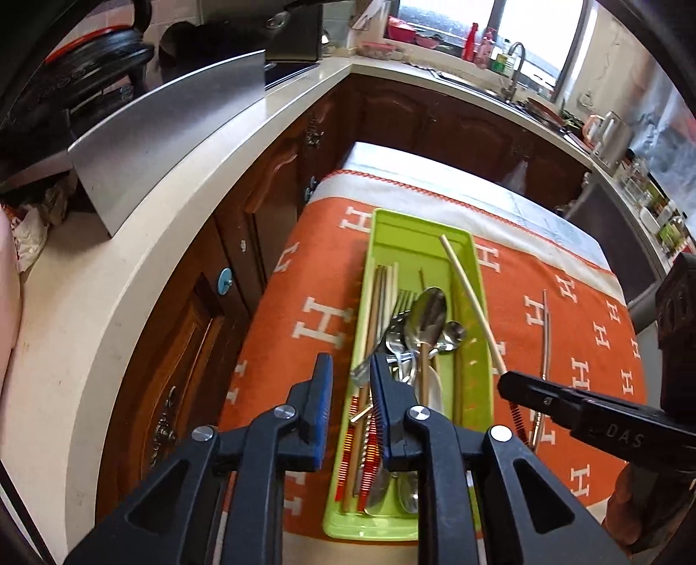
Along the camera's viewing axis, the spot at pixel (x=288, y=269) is 11.3 in out.
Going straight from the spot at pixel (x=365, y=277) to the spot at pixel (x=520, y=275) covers 9.9 in.
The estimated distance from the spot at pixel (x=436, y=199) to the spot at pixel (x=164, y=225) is 14.3 in.
